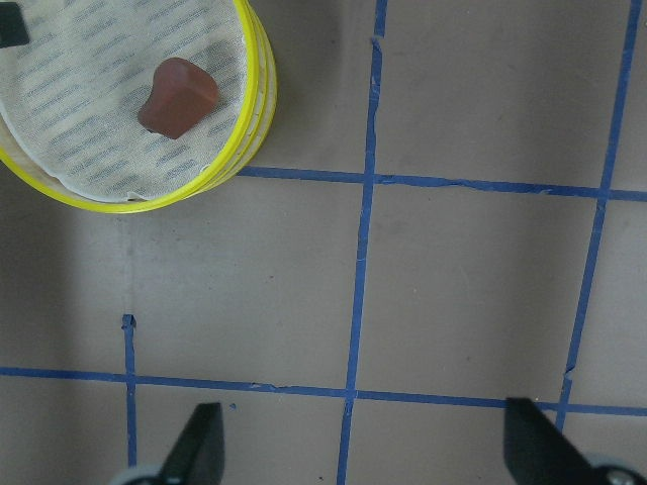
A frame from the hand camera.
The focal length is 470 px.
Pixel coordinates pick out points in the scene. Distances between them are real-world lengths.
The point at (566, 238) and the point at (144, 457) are 52.5 centimetres apart.
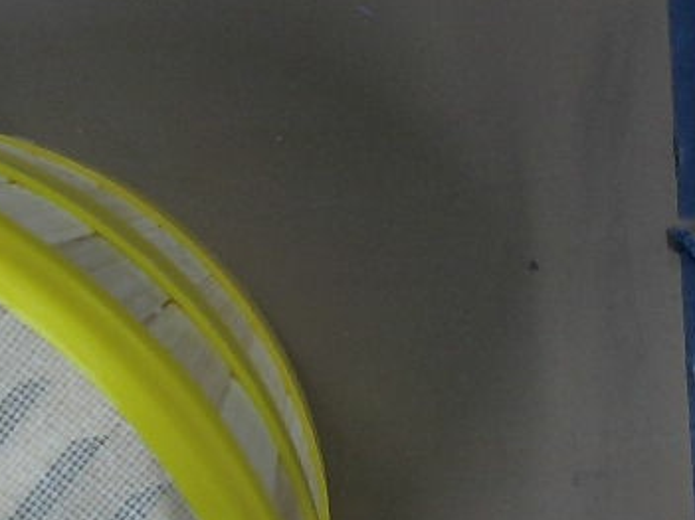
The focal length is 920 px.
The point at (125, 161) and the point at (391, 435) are 10.2 centimetres apart.
